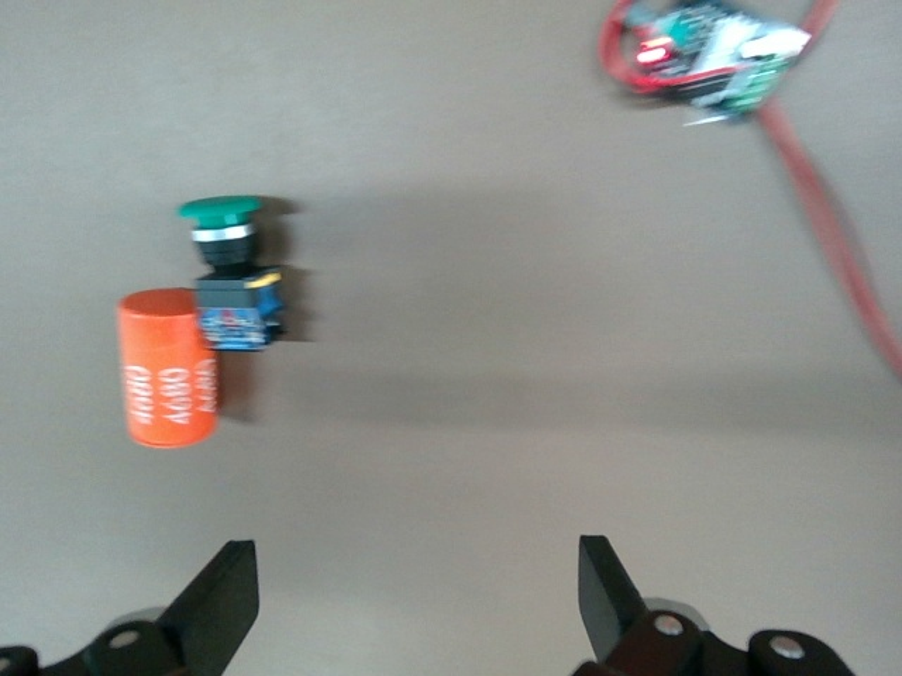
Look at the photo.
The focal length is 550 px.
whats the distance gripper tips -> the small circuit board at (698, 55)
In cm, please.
21.1
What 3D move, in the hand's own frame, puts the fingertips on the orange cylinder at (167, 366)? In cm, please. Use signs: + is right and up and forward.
(-14.3, 3.9, 12.8)
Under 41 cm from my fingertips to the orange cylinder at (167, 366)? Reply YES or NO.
YES
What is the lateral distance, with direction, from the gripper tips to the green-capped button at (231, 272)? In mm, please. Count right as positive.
-105
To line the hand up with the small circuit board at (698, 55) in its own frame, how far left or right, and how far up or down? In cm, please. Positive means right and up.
(10.6, 17.1)
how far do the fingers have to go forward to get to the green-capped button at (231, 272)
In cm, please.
12.4
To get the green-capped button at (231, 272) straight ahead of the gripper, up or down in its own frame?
up
